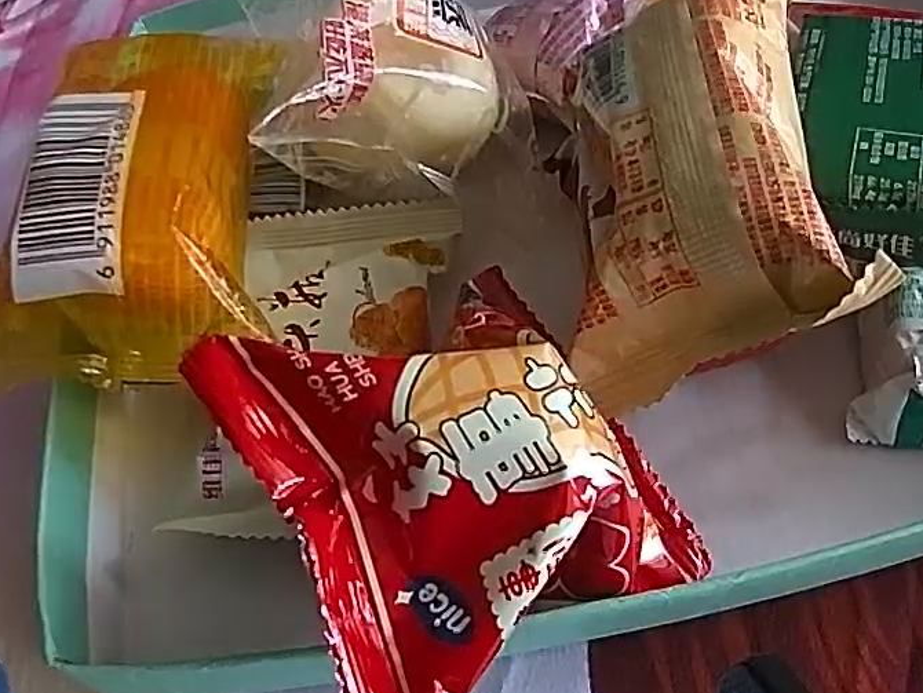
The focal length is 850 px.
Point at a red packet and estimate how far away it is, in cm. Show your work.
Location: (434, 482)
Edge pixels: (303, 551), (598, 413)
Size in pixels = sqrt((598 - 303)^2 + (551 - 413)^2) = 326 px
True size ≈ 4.8 cm
Depth = focal length * true size / size in pixels = 850 * 4.8 / 326 = 12.5 cm
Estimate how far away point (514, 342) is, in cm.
14.3
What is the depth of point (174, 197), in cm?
17.1
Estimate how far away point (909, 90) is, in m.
0.152
